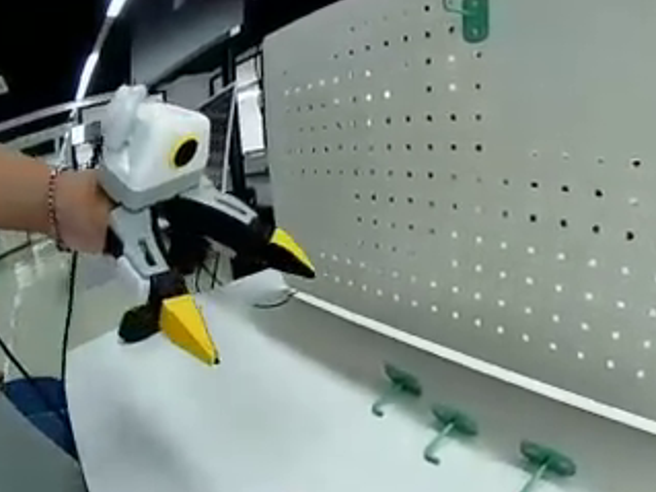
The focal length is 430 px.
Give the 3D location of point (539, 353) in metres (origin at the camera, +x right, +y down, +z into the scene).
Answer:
(0.174, 0.087, 0.322)

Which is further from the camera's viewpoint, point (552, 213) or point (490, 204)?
point (490, 204)

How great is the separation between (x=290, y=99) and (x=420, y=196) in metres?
0.240

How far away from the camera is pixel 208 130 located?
1.020ft

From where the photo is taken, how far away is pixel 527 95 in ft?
0.932

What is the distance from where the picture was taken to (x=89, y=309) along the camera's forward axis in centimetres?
316.4

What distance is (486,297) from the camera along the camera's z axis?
357 millimetres

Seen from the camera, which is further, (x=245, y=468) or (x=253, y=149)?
(x=253, y=149)

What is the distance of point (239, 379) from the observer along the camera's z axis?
0.431 m

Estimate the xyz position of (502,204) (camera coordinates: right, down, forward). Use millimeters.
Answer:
(135, -35, 323)

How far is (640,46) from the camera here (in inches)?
8.15

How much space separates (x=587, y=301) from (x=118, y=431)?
17.17 inches

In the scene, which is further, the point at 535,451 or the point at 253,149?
the point at 253,149

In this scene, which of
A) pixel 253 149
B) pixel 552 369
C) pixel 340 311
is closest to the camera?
pixel 552 369

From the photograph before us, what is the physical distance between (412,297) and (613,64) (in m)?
0.291

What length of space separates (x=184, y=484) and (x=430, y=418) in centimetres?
20.8

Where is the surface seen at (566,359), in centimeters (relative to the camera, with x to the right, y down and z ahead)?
(18.9, 8.9, 30.1)

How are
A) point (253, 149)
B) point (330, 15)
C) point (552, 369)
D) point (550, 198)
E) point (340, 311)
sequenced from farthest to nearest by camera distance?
1. point (253, 149)
2. point (340, 311)
3. point (330, 15)
4. point (552, 369)
5. point (550, 198)

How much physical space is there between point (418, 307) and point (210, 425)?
23.4 cm

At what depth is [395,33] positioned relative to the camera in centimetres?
37.4

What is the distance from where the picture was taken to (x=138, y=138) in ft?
0.923

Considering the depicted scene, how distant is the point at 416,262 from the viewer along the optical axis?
16.42 inches

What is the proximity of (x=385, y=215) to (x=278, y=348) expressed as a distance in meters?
0.190
